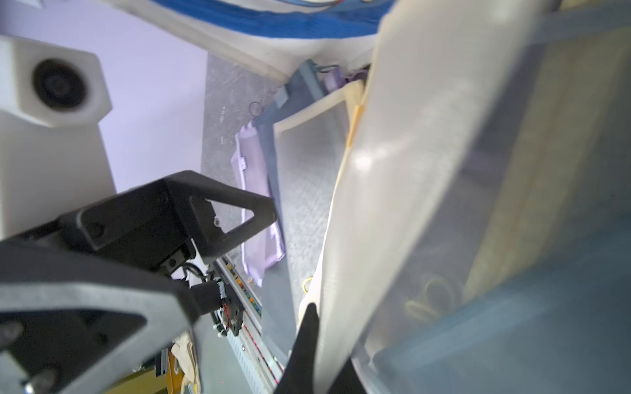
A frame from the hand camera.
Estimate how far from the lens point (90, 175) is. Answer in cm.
It's 10.8 cm away.
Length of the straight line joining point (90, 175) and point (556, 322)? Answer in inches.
~8.9 in
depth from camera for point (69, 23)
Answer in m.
About 0.450 m.
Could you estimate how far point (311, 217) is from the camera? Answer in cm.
The camera is 23.1 cm from point (311, 217).
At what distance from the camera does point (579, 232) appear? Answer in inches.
It's 4.2 in away.
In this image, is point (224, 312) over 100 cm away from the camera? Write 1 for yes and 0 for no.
0
